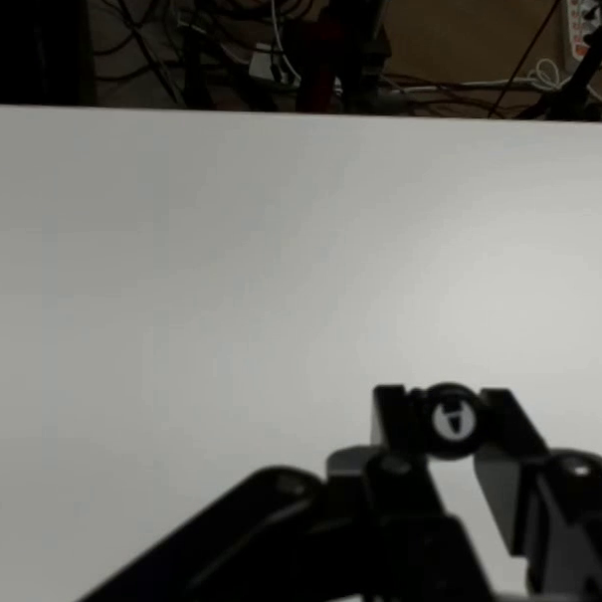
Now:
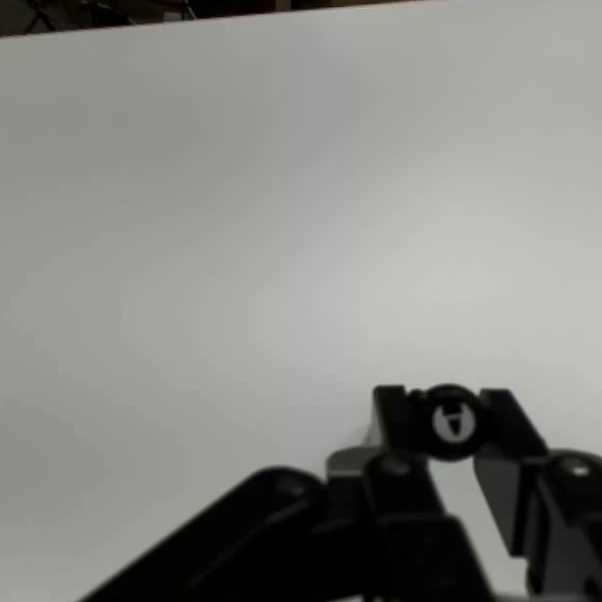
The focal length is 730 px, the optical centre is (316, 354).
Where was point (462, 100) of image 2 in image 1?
[470, 230]
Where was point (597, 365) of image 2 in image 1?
hidden
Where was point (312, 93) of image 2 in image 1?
[324, 202]
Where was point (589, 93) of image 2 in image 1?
[601, 239]
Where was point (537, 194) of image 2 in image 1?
[523, 337]
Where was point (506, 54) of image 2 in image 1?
[526, 187]
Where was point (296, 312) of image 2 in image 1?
[255, 422]
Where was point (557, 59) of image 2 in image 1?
[577, 199]
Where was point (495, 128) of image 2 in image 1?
[496, 263]
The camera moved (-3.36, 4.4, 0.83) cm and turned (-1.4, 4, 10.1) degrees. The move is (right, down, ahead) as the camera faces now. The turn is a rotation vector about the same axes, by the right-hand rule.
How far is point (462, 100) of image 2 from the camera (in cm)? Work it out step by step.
Match in image 1: (470, 230)
Lens distortion: small
With the camera's turn undone = (470, 230) rotated by (1.4, -4, -10.1) degrees = (393, 193)
Disparity in y = 193 - 100 = 93 px
Pixels from centre = 193 - 354 = -161 px
Depth = (focal length * move down - pixels from centre * move ahead) / disparity = (730 * 4.4 - (-161) * 0.83) / 93 = (3212 - (-133.63)) / 93 = 3345.63 / 93 = 36.0 cm
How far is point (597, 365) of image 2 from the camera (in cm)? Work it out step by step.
Match in image 1: hidden, so can't triangulate
Estimated depth: about 30.7 cm
